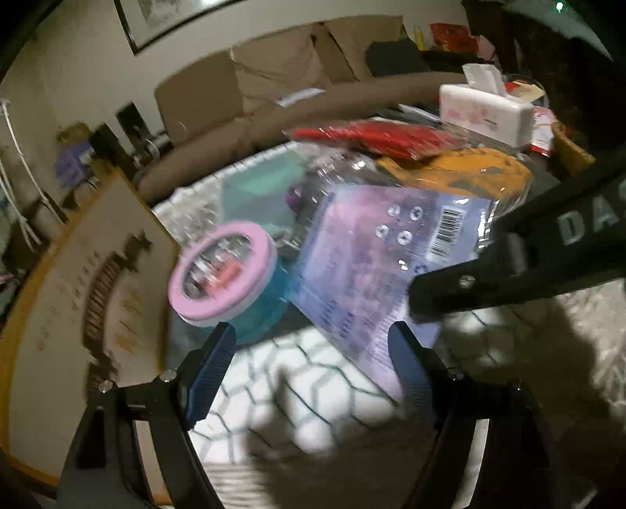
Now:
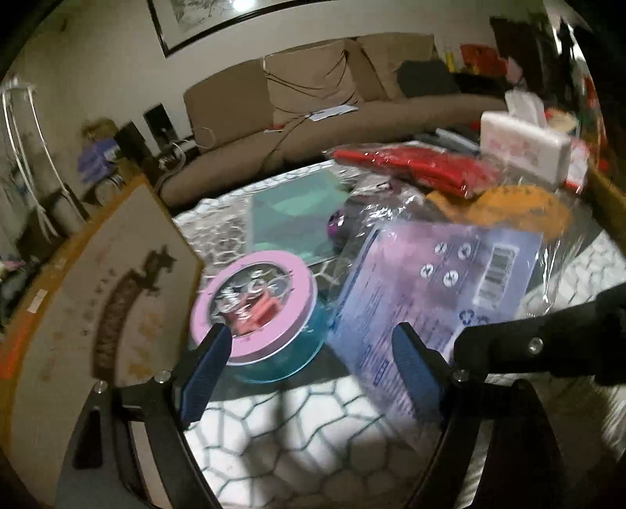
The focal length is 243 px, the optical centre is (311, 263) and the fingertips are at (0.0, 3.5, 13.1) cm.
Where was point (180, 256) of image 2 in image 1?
[157, 240]
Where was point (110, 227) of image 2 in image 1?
[92, 217]
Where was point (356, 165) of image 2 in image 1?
[315, 142]
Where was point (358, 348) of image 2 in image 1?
[322, 304]
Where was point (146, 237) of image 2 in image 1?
[125, 223]
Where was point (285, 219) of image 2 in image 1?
[253, 198]
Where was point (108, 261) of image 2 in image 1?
[93, 245]
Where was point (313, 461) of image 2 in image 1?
[285, 413]
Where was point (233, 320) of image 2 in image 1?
[204, 286]
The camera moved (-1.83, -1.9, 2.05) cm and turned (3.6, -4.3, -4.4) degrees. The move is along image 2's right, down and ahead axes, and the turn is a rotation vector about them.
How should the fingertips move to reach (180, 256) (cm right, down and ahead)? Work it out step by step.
Same point in image 1: (157, 240)
Lens distortion: too large to triangulate
Depth ≈ 26.7 cm
Right of the camera ≈ -16.1 cm
Down from the camera ≈ -0.8 cm
Offset = (right, down, depth) - fingertips = (-16.1, -0.8, 26.7) - (0.0, 3.5, 13.1) = (-16.1, -4.3, 13.6) cm
Between the fingers? no
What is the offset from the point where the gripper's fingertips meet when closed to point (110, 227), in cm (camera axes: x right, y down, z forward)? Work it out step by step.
Same point in image 1: (92, 217)
Lens distortion: too large to triangulate
Depth ≈ 15.5 cm
Right of the camera ≈ -17.5 cm
Down from the camera ≈ -3.1 cm
Offset = (right, down, depth) - fingertips = (-17.5, -3.1, 15.5) - (0.0, 3.5, 13.1) = (-17.5, -6.6, 2.4) cm
Between the fingers? no
